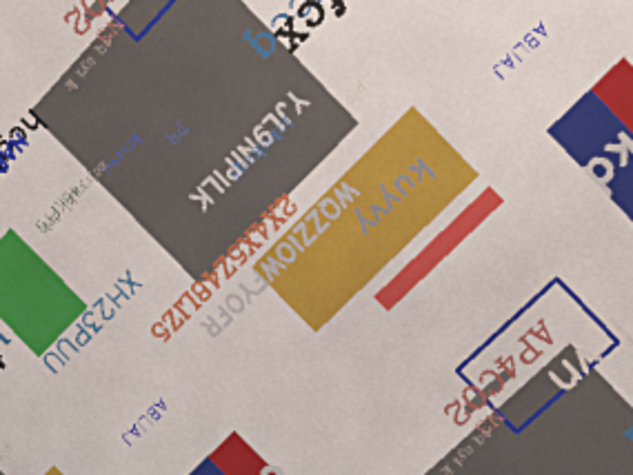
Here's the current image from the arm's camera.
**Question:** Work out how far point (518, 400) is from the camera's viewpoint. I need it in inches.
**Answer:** About 8.2 inches from the camera.

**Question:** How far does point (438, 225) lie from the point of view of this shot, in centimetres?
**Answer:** About 20.8 centimetres.

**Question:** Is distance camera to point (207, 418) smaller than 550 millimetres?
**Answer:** yes

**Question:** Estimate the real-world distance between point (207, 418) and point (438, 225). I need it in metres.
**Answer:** 0.072 metres

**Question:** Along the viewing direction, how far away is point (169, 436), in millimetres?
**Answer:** Roughly 229 millimetres from the viewpoint.

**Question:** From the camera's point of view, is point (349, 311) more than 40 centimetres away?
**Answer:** no

